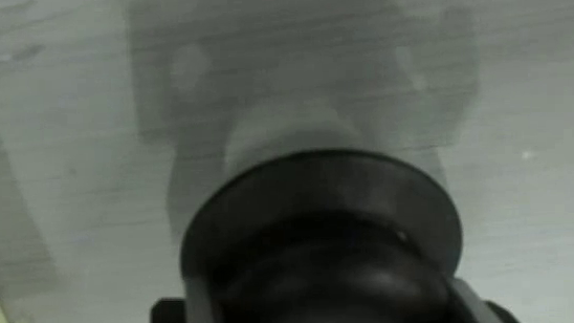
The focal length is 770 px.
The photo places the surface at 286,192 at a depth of 16 centimeters.
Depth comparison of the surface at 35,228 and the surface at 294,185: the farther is the surface at 35,228.
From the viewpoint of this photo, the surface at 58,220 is 20 centimeters away.
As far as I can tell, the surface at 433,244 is 18 centimeters from the camera.
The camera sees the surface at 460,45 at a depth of 18 centimeters.
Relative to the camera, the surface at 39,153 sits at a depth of 19 centimeters.
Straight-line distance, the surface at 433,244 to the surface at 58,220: 10 centimeters.
